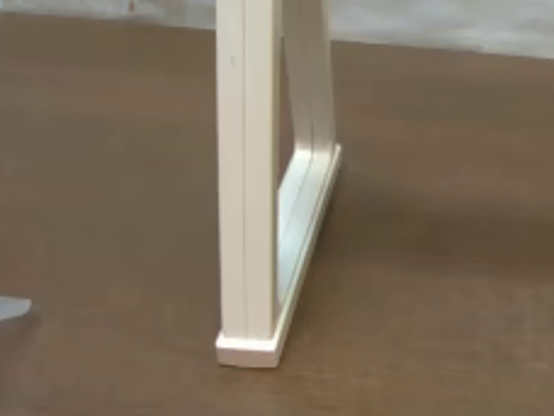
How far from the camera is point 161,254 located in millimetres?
417

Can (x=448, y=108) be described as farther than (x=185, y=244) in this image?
Yes

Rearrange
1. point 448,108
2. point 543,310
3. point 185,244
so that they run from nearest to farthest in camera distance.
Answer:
point 543,310
point 185,244
point 448,108

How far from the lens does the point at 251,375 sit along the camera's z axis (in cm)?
34.3

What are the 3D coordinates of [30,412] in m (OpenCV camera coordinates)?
(-0.091, 0.079, 0.339)

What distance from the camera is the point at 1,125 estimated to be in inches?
21.06

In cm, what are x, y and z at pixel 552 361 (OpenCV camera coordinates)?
(12.0, 6.7, 33.3)

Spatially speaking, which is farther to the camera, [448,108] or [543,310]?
[448,108]

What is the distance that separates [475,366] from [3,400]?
188 millimetres

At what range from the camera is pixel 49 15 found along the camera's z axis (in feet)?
2.234

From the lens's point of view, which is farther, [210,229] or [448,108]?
[448,108]

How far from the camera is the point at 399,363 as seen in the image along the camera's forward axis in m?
0.341

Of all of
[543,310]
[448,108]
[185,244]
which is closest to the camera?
[543,310]

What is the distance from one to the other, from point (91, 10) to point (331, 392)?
443mm

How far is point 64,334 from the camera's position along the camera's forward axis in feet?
1.228

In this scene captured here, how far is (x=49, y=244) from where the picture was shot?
0.429 metres

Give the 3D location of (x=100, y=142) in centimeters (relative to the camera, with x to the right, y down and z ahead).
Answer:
(-10.0, -3.9, 51.0)

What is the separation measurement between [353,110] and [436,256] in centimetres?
16.3

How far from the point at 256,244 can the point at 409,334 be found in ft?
0.275

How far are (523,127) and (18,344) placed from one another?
317 mm

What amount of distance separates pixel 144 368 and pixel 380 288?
110mm

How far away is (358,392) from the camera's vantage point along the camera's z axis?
32.9 cm

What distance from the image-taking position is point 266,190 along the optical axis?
1.038ft
